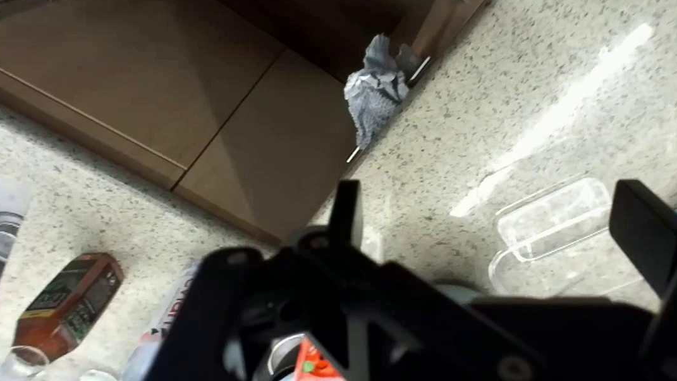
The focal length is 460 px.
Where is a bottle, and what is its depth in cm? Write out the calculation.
Pixel: (64, 310)
Endpoints: (45, 286), (92, 326)
Size in the image = sqrt((92 - 45)**2 + (326 - 286)**2) = 62 px
True size ~ 7.6 cm
Distance = focal length * true size / size in the image = 460 * 7.6 / 62 = 56.4 cm
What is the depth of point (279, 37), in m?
1.352
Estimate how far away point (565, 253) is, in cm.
65.8
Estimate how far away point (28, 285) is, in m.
0.718
